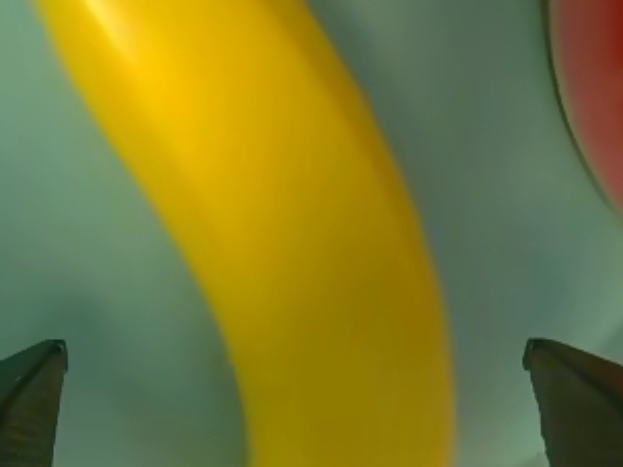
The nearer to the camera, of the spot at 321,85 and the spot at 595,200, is the spot at 321,85.
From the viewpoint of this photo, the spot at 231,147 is 4.6 inches away.
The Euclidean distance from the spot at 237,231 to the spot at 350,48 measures 1.4 inches.
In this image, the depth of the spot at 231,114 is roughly 4.6 inches.
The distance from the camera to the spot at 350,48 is 5.2 inches.
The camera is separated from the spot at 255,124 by 4.6 inches.
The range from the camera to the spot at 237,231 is 4.8 inches.
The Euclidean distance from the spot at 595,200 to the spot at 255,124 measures 3.0 inches.
